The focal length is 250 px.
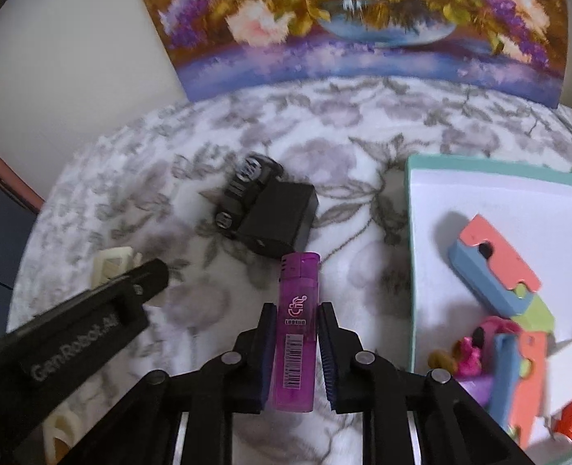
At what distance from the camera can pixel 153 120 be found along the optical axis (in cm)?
37.7

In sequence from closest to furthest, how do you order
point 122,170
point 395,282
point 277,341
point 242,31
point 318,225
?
point 277,341
point 395,282
point 318,225
point 242,31
point 122,170

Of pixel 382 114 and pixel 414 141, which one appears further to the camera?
pixel 382 114

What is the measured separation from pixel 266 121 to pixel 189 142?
0.106 m

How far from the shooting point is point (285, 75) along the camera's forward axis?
0.298 m

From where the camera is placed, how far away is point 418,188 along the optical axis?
0.174m

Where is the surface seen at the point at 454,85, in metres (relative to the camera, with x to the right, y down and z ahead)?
(0.215, -0.195, 0.229)

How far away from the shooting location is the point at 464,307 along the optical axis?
0.126 meters

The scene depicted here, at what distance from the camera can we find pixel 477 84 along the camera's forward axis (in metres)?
0.218

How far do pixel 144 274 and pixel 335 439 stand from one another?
5.81 inches

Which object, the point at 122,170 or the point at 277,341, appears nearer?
the point at 277,341

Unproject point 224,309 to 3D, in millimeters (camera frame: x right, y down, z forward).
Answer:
(-46, 56, 176)

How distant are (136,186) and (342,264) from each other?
0.920ft

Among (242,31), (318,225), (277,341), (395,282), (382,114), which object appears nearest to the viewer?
(277,341)

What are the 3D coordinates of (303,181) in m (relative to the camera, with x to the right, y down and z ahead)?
(0.014, -0.043, 0.206)

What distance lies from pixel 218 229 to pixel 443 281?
0.174 m

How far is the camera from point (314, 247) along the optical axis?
18.0 cm

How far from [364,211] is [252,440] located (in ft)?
0.608

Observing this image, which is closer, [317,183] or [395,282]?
[395,282]

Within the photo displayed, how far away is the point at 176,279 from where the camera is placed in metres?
0.200

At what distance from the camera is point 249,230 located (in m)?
0.166

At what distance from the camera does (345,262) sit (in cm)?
16.8

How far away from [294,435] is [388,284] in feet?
0.388
